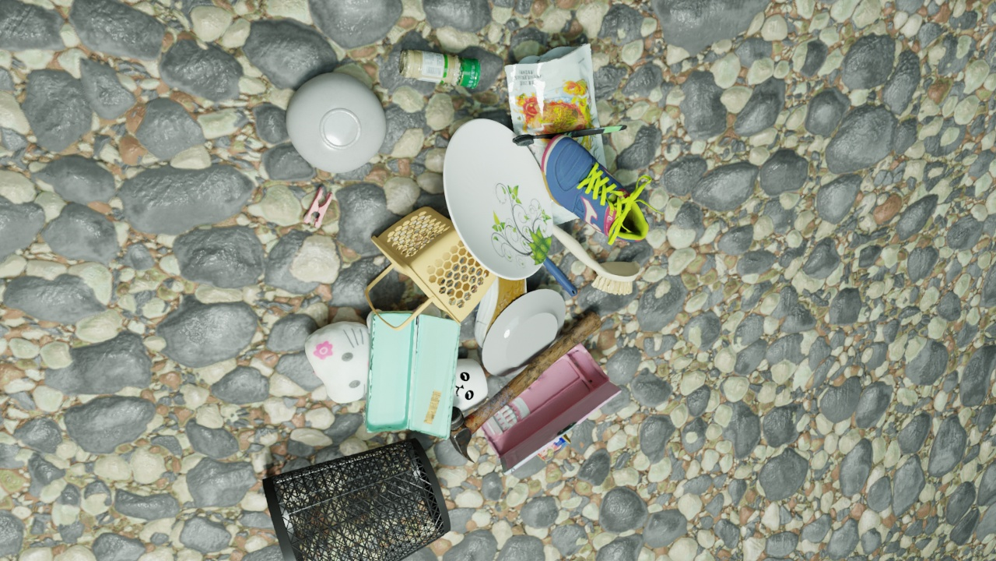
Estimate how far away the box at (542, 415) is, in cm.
119.8
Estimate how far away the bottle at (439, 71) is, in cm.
99.2
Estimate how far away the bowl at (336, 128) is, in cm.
96.7
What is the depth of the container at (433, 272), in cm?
102.3
